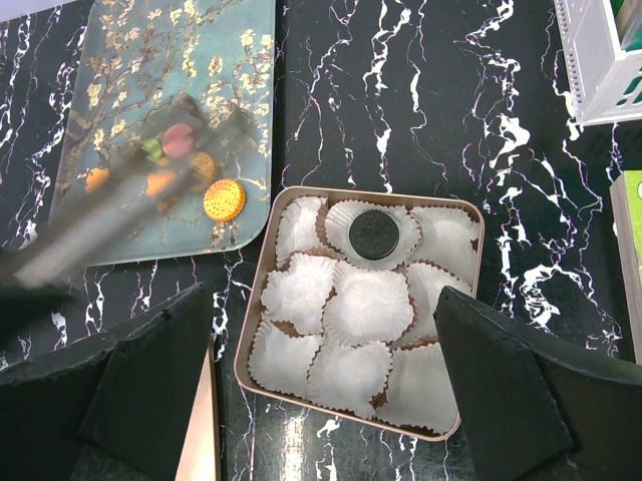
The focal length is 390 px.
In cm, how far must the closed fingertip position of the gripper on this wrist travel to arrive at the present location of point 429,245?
21.6

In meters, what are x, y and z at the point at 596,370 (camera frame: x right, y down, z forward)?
(0.049, 0.023, 0.070)

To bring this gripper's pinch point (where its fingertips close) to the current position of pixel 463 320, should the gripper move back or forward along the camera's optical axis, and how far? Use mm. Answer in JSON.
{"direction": "back", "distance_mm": 30}

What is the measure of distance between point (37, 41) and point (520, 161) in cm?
76.1

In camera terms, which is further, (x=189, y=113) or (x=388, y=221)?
(x=189, y=113)

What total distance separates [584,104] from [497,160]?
0.084 metres

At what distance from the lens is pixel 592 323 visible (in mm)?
313

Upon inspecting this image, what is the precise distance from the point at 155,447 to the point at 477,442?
0.087 metres

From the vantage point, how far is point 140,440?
0.093m

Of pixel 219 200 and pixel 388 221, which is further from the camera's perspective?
pixel 219 200

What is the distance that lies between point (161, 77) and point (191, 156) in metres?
0.150

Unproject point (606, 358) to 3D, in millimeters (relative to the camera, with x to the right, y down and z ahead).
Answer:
(57, 23, 79)

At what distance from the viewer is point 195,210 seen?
1.471 ft

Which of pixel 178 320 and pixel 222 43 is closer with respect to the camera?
pixel 178 320

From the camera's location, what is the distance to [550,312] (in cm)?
32.4

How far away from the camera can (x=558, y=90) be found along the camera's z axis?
1.224 feet

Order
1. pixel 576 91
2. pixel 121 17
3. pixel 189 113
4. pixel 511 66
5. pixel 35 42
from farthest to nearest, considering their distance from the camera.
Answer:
pixel 35 42 > pixel 121 17 > pixel 189 113 > pixel 511 66 > pixel 576 91

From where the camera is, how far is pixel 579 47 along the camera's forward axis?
347mm

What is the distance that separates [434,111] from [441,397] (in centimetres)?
27.6

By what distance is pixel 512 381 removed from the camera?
8.8 cm

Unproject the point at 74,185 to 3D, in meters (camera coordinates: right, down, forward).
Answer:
(-0.332, -0.078, 0.516)

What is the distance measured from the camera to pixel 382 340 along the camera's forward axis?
33.4cm

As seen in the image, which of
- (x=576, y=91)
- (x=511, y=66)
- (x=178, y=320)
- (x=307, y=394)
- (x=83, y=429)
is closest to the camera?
(x=83, y=429)

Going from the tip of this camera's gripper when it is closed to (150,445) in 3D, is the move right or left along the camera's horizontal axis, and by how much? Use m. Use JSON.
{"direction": "left", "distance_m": 0.042}

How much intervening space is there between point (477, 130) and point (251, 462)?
0.383m

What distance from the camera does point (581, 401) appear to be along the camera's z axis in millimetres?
64

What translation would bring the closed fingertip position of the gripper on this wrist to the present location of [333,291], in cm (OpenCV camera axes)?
(0.9, 2.2, 20.4)
